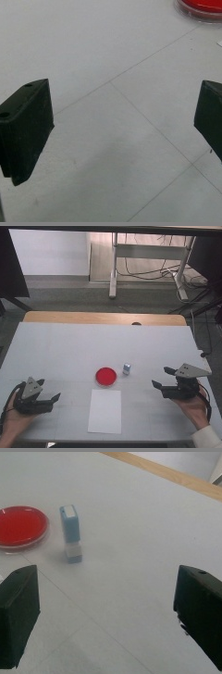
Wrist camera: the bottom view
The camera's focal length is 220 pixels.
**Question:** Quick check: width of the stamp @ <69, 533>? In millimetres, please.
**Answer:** 15 mm

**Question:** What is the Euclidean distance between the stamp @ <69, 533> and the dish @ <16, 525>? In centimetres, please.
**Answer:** 9.0 cm

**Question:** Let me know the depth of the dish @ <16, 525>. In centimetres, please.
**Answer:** 26.1 cm

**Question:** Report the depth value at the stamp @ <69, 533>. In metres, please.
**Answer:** 0.207 m

